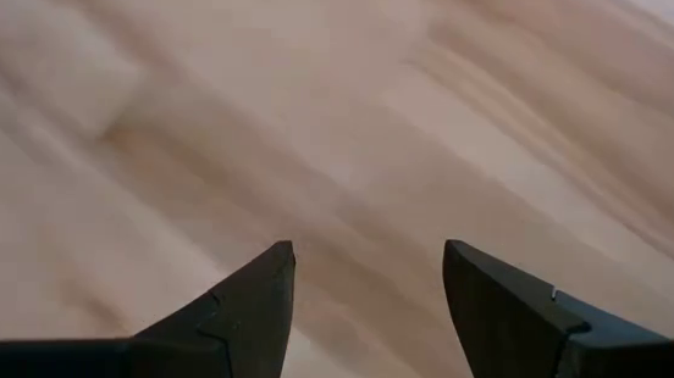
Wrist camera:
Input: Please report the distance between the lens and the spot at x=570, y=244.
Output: 5.3 in.
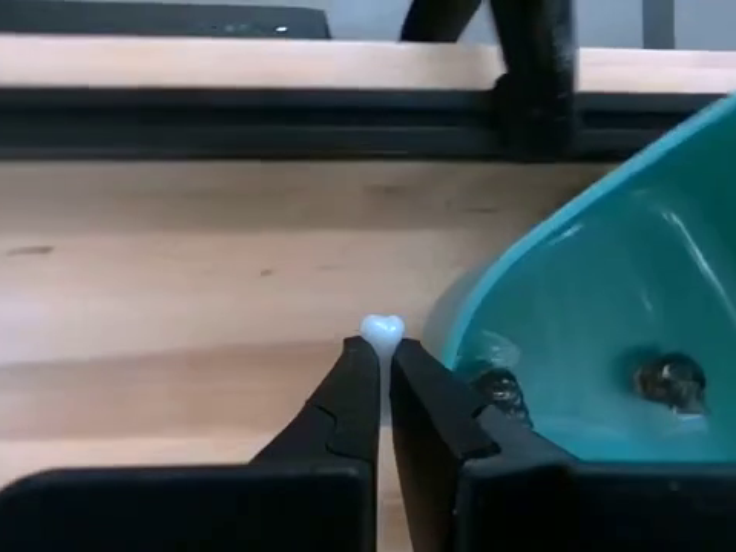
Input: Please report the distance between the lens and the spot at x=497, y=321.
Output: 7.0 in.
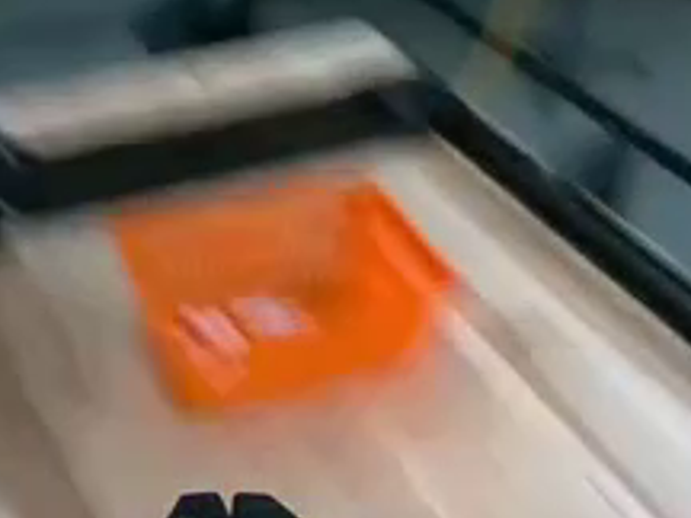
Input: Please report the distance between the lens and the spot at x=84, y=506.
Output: 17.9 in.
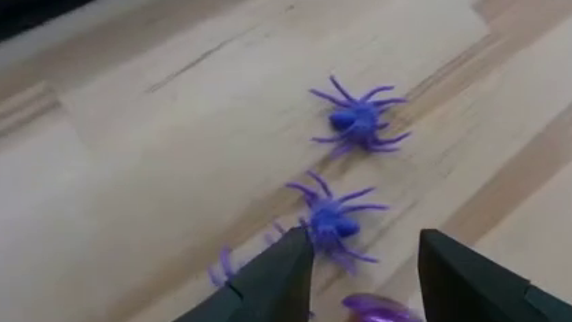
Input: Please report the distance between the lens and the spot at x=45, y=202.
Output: 5.2 in.
